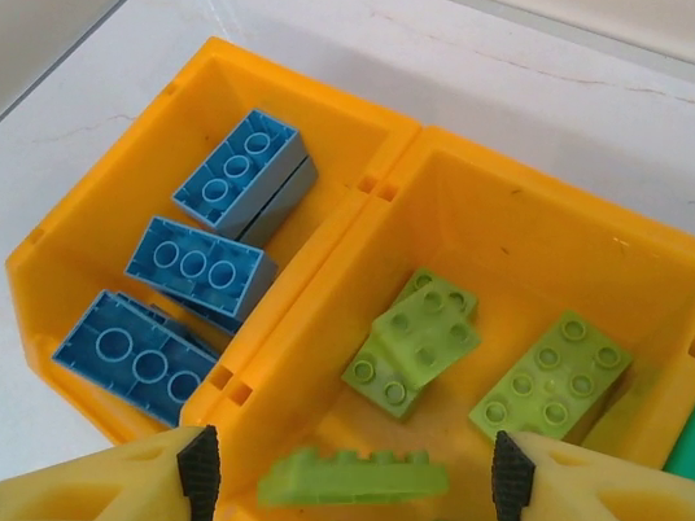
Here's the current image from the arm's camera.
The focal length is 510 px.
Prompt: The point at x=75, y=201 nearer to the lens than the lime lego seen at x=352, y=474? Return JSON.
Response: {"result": false}

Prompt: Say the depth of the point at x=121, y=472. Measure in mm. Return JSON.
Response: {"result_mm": 71}

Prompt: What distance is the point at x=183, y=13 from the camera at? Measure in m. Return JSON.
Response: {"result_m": 0.383}

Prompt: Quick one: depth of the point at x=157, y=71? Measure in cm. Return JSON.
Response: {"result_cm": 36.2}

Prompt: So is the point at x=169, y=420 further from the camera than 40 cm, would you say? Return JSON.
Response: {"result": false}

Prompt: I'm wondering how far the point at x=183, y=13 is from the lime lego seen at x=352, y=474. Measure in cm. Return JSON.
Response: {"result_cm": 35.3}

